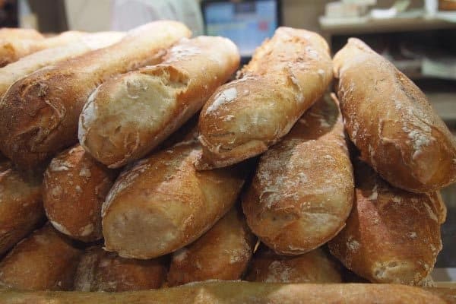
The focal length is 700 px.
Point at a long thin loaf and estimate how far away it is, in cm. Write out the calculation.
Pixel: (153, 99)
Opposite edges: (85, 148), (234, 45)
Size in the image = √((234 − 85)² + (148 − 45)²) = 181 px
Actual size ≈ 19.0 cm
Distance = focal length × actual size / size in the image = 700 × 19.0 / 181 = 73.5 cm
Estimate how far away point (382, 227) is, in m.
0.704
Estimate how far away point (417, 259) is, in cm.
68.3
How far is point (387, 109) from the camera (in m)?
0.737
